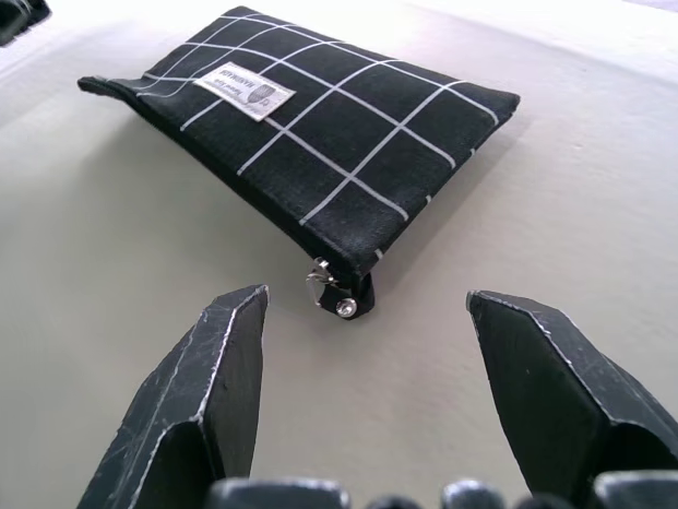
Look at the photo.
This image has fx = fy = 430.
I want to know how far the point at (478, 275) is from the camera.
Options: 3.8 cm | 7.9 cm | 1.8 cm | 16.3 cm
16.3 cm
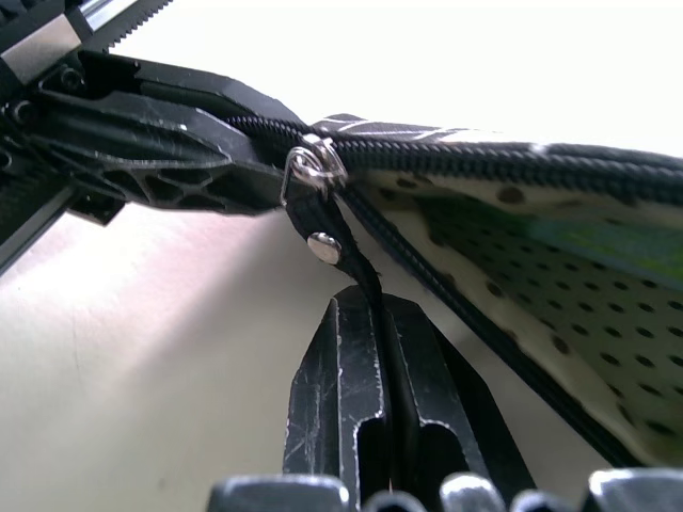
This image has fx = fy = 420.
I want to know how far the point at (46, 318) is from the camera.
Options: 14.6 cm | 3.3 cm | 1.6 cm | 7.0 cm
14.6 cm
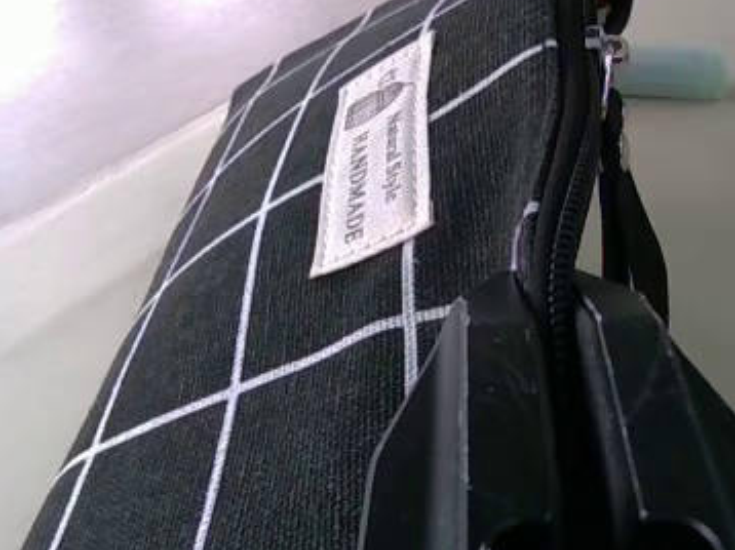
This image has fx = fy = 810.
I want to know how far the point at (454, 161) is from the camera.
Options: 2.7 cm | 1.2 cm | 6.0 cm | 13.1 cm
13.1 cm
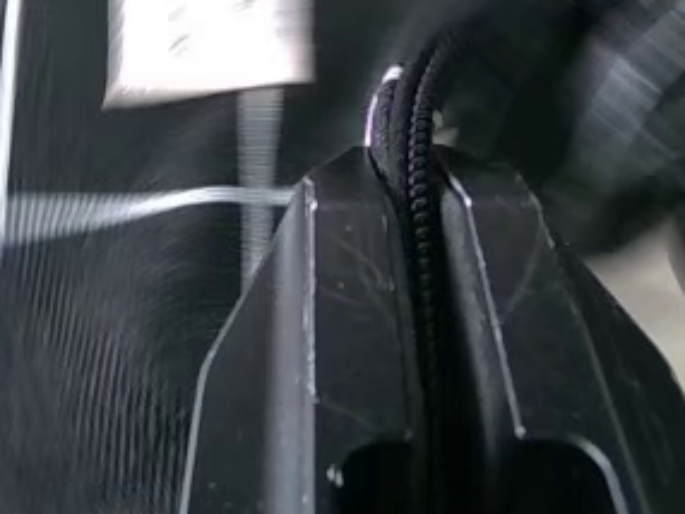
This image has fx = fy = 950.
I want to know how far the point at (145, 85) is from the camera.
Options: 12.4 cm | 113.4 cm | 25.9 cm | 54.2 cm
12.4 cm
